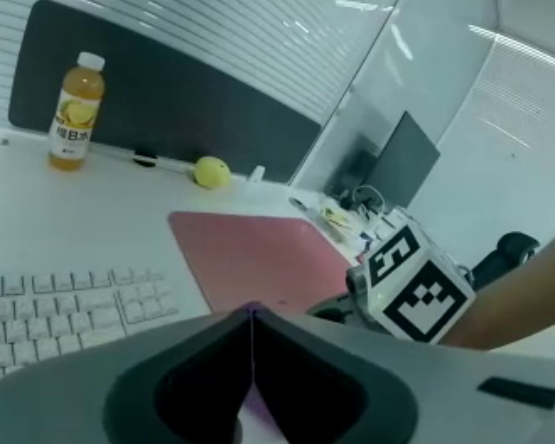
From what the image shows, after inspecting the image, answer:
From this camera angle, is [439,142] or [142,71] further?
[439,142]

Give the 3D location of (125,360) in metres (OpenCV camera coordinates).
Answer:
(-0.044, 0.043, 0.065)

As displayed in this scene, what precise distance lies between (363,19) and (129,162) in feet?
2.585

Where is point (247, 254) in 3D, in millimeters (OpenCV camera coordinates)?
(-54, 59, 461)

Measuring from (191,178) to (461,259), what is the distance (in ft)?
5.919

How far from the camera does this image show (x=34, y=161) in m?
0.306

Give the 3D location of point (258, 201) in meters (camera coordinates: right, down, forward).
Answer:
(-0.049, -0.053, 0.676)

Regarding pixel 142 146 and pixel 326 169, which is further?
pixel 326 169

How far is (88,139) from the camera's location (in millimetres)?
341

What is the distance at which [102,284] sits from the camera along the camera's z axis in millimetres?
220

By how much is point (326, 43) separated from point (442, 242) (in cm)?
158.6

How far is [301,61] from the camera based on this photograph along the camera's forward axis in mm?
617

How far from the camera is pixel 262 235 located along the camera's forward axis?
0.540 m

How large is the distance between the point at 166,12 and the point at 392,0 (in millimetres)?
745

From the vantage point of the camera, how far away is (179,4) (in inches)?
14.26

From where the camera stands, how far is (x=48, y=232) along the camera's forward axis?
248 mm

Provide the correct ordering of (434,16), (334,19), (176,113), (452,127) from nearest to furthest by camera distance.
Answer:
(176,113) → (334,19) → (434,16) → (452,127)

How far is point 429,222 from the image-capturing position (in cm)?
170.8

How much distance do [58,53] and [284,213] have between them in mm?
622

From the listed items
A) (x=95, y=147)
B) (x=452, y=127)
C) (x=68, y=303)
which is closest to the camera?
(x=68, y=303)

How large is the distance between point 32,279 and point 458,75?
1.928 metres

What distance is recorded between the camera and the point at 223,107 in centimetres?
54.1

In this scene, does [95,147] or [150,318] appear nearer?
[150,318]
